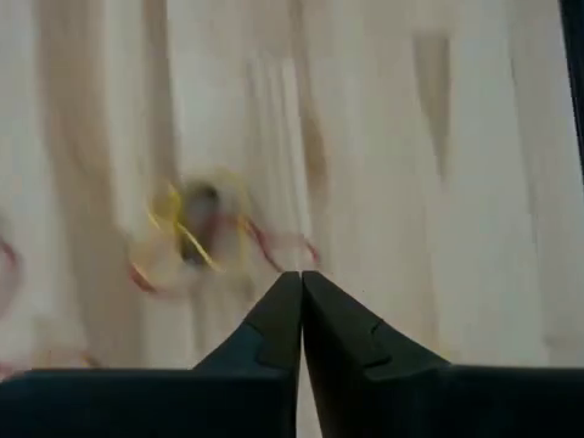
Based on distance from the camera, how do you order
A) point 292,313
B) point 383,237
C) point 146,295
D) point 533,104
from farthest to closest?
point 533,104 → point 383,237 → point 146,295 → point 292,313

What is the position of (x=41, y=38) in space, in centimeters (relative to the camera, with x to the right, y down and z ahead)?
(-16.6, -12.0, 25.1)

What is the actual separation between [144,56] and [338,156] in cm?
15.2

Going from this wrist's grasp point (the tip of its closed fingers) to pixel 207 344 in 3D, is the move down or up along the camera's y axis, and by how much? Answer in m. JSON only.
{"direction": "down", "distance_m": 0.065}

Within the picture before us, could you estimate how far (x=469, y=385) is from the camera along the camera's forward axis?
0.117 feet

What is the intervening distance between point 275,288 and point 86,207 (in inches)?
8.14

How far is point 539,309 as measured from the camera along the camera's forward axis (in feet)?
1.03

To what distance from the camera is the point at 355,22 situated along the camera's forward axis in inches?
11.69

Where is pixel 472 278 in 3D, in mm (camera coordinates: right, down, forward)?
(136, 45, 304)

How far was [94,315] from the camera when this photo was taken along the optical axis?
24.7cm

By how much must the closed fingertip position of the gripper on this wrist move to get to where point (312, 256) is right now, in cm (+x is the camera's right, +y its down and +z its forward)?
(1.0, 0.6, 17.0)

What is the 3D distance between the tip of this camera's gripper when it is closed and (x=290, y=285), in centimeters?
1.7

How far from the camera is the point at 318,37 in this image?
29.0 cm

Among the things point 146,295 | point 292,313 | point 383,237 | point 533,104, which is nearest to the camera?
point 292,313

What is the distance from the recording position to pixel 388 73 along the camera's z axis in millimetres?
300

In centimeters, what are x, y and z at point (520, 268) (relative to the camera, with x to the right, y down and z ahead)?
(17.5, 3.8, 31.3)

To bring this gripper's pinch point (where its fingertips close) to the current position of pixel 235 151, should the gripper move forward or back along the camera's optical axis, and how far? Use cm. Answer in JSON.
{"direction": "forward", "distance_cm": 16.3}

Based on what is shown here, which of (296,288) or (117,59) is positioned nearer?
(296,288)

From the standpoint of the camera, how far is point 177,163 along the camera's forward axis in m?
0.26

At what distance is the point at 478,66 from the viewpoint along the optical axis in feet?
1.04

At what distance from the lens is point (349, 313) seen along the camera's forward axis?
78 millimetres

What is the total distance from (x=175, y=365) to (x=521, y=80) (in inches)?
13.31

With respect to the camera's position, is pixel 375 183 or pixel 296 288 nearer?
pixel 296 288

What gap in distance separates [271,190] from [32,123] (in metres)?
0.16

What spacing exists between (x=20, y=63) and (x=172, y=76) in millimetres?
98

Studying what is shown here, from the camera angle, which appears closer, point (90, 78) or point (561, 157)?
point (90, 78)

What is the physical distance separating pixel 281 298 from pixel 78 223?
21.4 cm
